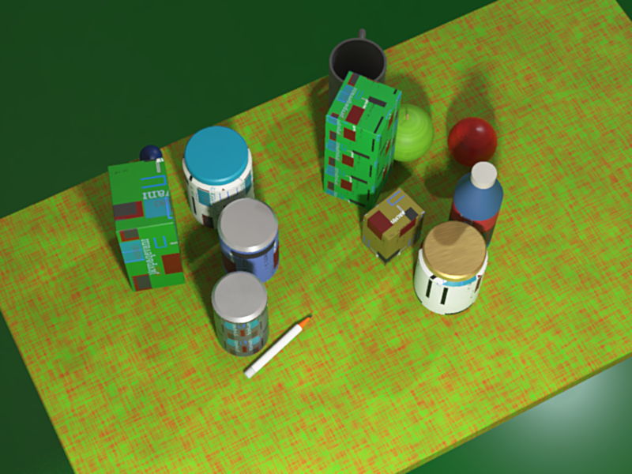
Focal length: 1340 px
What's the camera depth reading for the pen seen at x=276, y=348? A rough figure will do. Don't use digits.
six feet

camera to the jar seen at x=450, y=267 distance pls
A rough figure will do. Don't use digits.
five feet

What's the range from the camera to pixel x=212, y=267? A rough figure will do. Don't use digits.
six feet

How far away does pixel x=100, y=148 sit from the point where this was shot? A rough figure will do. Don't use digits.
nine feet

